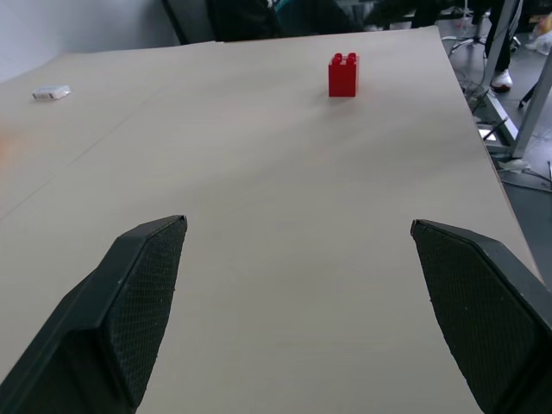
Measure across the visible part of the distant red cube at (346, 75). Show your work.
Physical size: about 3.5 cm
Edge pixels: (329, 75), (357, 75)
Size in pixels = 357 - 329 = 28 px
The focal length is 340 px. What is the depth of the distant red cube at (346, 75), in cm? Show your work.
Depth = focal length * physical size / size in pixels = 340 * 3.5 / 28 = 42.5 cm
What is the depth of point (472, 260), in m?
0.074
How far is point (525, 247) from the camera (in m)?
0.205
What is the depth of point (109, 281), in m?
0.064
